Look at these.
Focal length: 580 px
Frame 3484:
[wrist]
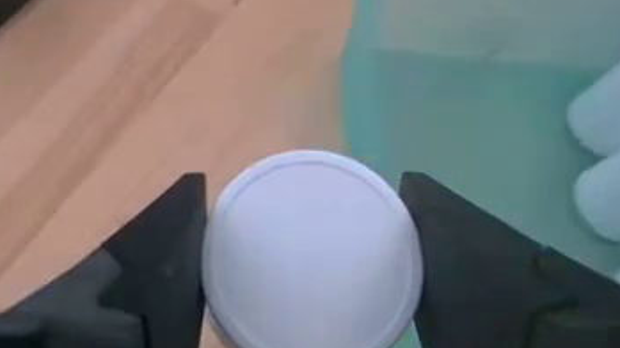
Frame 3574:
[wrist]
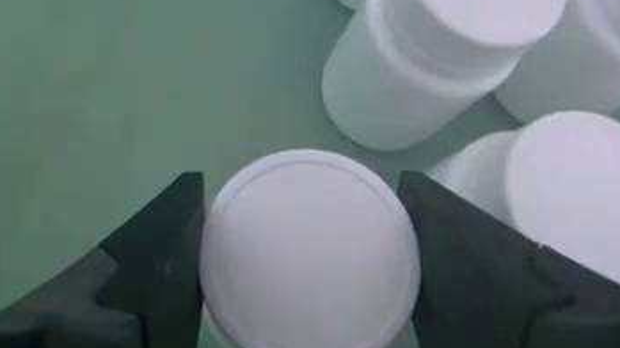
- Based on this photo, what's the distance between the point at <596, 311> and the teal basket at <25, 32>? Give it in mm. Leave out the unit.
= 170
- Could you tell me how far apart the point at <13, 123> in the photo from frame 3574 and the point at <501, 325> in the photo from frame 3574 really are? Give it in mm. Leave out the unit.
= 148
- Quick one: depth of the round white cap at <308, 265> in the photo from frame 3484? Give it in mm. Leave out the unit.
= 94
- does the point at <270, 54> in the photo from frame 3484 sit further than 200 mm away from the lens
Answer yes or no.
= Yes
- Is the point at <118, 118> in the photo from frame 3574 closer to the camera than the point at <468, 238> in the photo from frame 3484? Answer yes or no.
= No
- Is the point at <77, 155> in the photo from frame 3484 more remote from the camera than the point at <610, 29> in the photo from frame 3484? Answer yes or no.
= No
